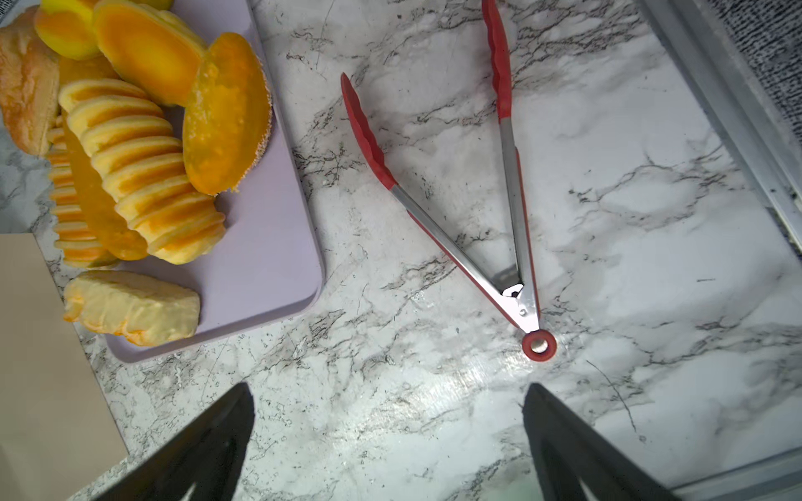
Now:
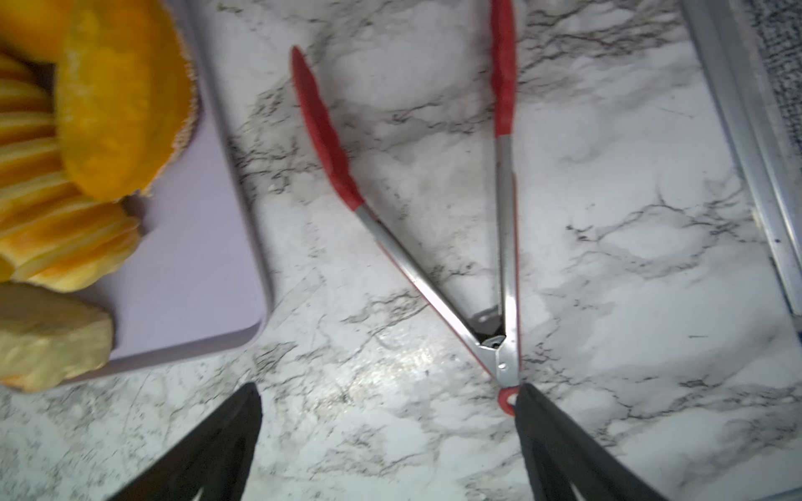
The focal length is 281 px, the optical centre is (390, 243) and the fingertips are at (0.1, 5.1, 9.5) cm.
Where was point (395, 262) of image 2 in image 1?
[427, 231]
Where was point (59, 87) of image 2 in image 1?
[188, 115]
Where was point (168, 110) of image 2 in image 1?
[255, 126]
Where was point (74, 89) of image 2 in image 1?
[198, 115]
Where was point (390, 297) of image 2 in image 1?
[422, 264]
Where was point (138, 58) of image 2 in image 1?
[239, 90]
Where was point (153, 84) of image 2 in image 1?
[247, 108]
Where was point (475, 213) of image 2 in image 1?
[489, 187]
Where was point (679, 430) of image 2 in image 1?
[703, 375]
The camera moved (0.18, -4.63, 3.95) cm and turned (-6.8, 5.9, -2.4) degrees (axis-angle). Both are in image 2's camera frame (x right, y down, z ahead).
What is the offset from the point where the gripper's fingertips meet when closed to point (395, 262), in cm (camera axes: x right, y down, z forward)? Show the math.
In image 1: (427, 231)
Lens distortion: small
Without the rotation = (427, 231) rotated by (6.8, -5.9, 2.4) degrees = (399, 198)
Shift in y = 198 - 262 = -64 px
Pixels from centre = 198 - 243 = -45 px
Depth = (focal length × move down - pixels from centre × move ahead) / shift = (281 × (-4.63) - (-45) × 3.95) / (-64) = (-1301.03 - (-177.75)) / (-64) = -1123.28 / (-64) = 17.6 cm
Right of the camera = (x - centre x) × depth / focal length = (395 - 390) × 17.6 / 281 = 0.3 cm
Down from the camera = (y - centre y) × depth / focal length = (262 - 243) × 17.6 / 281 = 1.2 cm
Offset = (right, down, depth) - fingertips = (0.3, 1.2, 17.6) - (0.1, 5.1, 9.5) = (0.2, -3.9, 8.1) cm
Between the fingers? no
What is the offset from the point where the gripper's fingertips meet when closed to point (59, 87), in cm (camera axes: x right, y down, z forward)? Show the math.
In image 1: (188, 115)
Lens distortion: small
Without the rotation = (188, 115) rotated by (6.8, -5.9, 2.4) degrees = (131, 48)
Shift in x = 131 - 59 = 72 px
Pixels from centre = 131 - 390 = -259 px
Depth = (focal length × move right - pixels from centre × move ahead) / shift = (281 × 0.18 - (-259) × 3.95) / 72 = (50.58 - (-1023.05)) / 72 = 1073.63 / 72 = 14.9 cm
Right of the camera ≈ -17.6 cm
Down from the camera ≈ -7.7 cm
Offset = (right, down, depth) - fingertips = (-17.6, -7.7, 14.9) - (0.1, 5.1, 9.5) = (-17.7, -12.8, 5.4) cm
Between the fingers? no
